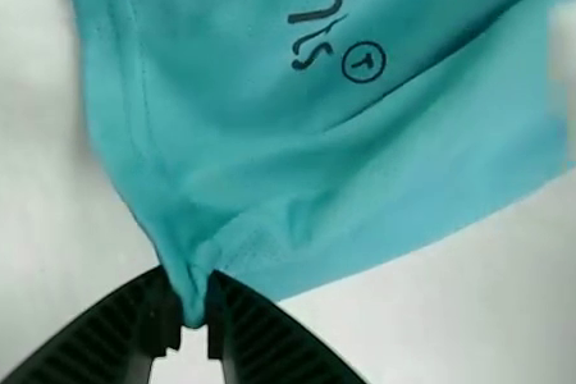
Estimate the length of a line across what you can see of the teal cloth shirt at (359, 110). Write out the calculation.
True span: about 12.8 cm
Edges: (86, 110), (561, 110)
Span in pixels = 561 - 86 = 475 px
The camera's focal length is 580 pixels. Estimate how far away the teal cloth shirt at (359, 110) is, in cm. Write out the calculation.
Distance from the camera = focal length * true span / span in pixels = 580 * 12.8 / 475 = 15.6 cm
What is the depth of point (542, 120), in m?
0.157
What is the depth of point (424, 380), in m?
0.214
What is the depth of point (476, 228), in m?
0.190
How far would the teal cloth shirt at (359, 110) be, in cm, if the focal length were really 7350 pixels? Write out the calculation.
Distance from the camera = focal length * true span / span in pixels = 7350 * 12.8 / 475 = 198.1 cm
